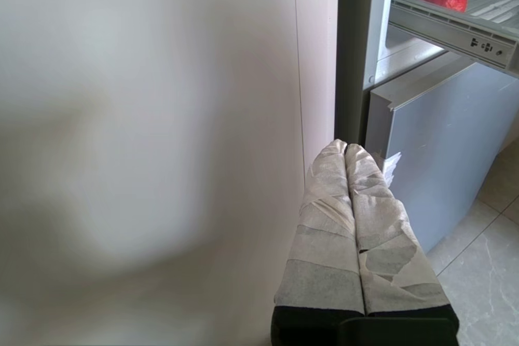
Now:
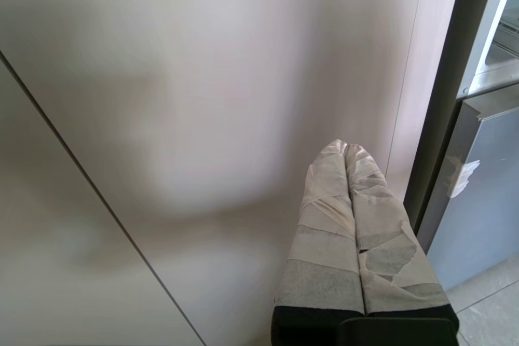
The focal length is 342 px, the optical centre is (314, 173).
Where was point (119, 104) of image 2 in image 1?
out of view
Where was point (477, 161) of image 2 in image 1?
[398, 153]
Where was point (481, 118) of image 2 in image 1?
[393, 107]
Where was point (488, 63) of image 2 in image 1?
[388, 46]
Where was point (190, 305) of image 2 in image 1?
out of view
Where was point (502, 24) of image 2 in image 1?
[395, 2]
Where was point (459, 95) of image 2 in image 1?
[365, 85]
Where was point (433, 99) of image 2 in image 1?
[339, 94]
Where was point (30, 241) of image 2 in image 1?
out of view
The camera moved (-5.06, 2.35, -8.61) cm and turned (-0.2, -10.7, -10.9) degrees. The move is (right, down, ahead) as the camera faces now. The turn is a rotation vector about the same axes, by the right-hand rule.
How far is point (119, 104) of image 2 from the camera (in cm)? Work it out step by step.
In image 1: out of view, so can't triangulate
Estimated depth ~ 36.7 cm
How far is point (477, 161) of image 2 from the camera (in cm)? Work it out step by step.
In image 1: (398, 153)
Lens distortion: small
Without the rotation = (398, 153) rotated by (0.2, 10.7, 10.9) degrees = (472, 174)
Disparity in y = 174 - 161 = 13 px
Pixels from centre = 174 - 173 = 1 px
Depth = (focal length * move down - pixels from centre * move ahead) / disparity = (342 * 2.35 - 1 * (-8.61)) / 13 = (803.7 - (-8.61)) / 13 = 812.31 / 13 = 62.5 cm
